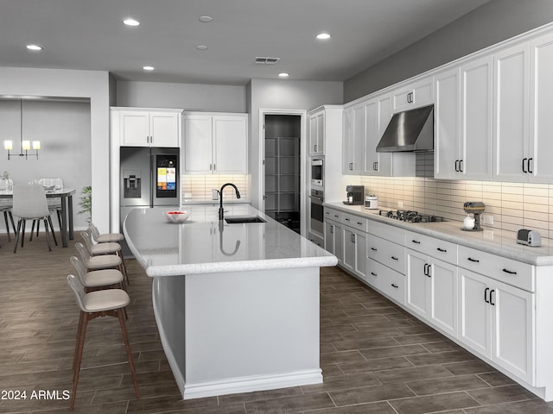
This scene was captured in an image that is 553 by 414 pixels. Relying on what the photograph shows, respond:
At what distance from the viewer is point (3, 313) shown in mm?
4301

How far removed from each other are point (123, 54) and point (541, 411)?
570cm

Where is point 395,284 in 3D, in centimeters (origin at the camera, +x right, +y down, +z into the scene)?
(117, 76, 446)

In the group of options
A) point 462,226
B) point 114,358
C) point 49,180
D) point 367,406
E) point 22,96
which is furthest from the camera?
point 49,180

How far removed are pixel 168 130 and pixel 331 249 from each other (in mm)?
3102

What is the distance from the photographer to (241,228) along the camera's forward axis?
381cm

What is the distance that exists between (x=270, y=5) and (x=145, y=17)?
1.27 metres

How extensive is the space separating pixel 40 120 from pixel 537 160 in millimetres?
9166

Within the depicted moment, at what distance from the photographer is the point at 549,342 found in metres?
2.72

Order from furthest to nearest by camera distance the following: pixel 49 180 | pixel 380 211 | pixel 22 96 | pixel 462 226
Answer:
pixel 49 180 > pixel 22 96 > pixel 380 211 > pixel 462 226

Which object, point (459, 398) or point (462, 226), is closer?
point (459, 398)

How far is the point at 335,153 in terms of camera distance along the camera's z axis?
657 cm

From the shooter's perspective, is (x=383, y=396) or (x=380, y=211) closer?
(x=383, y=396)

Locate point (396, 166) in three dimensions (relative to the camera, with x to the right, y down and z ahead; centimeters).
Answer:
(136, -46, 515)

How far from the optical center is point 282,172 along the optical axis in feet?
28.7

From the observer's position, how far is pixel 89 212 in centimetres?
953

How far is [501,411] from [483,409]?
0.09 metres

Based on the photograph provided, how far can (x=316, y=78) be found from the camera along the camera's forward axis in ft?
24.1

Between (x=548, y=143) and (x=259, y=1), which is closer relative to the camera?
(x=548, y=143)

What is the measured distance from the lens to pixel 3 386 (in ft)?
9.42

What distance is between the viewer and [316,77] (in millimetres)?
7207

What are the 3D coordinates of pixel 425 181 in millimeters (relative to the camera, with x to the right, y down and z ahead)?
(1656, -283, 5027)

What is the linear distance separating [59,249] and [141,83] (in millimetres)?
3114
